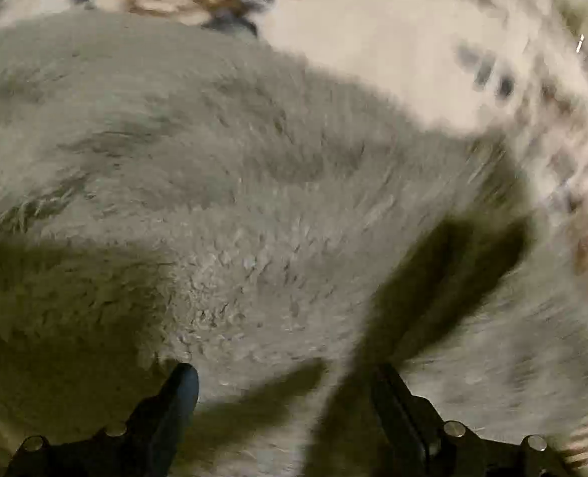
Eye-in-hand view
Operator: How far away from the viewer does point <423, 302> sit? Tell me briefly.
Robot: From the viewpoint of this photo, point <423, 302> is 5.8in away.
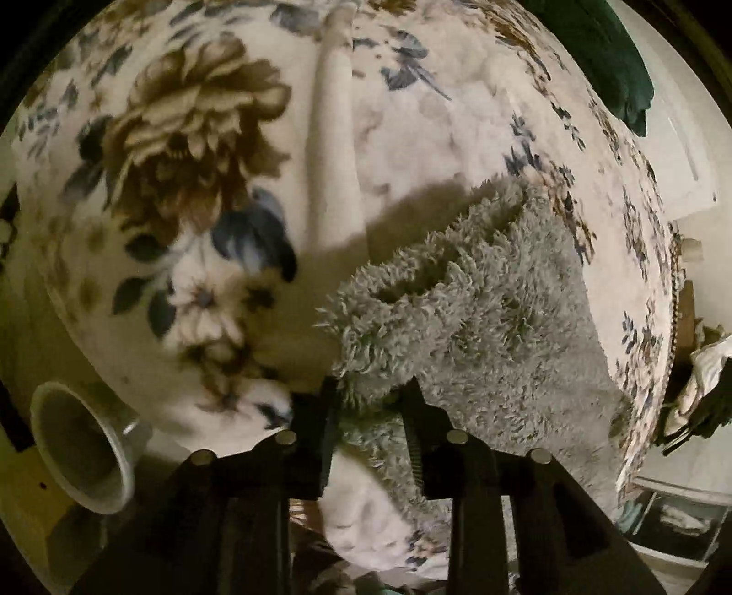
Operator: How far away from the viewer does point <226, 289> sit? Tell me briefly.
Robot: From the viewpoint of this photo, point <226, 289> is 5.2in away.
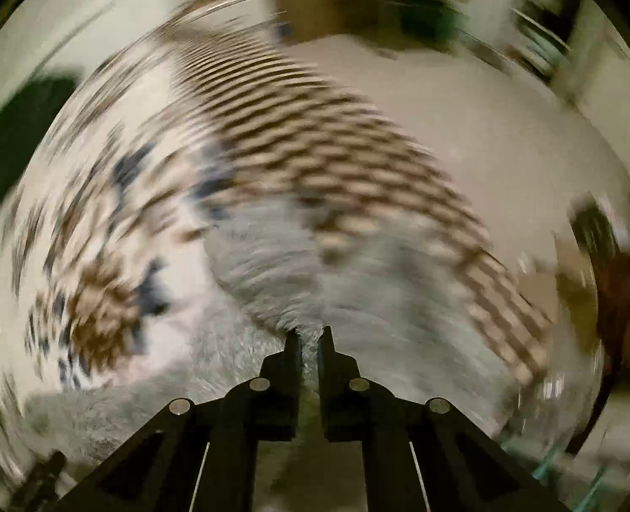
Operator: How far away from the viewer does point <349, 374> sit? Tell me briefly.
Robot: From the viewpoint of this photo, point <349, 374> is 3.0in away.
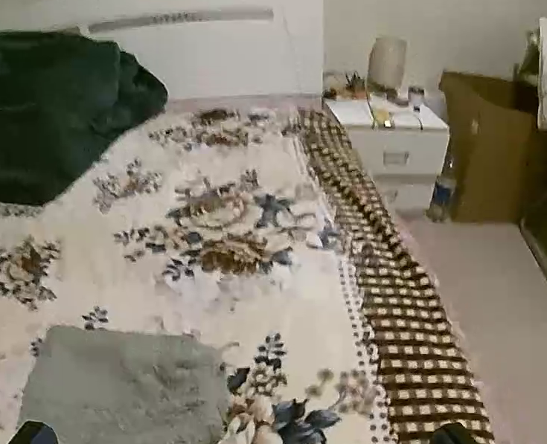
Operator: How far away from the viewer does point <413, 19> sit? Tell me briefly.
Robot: From the viewpoint of this photo, point <413, 19> is 63.9in away.
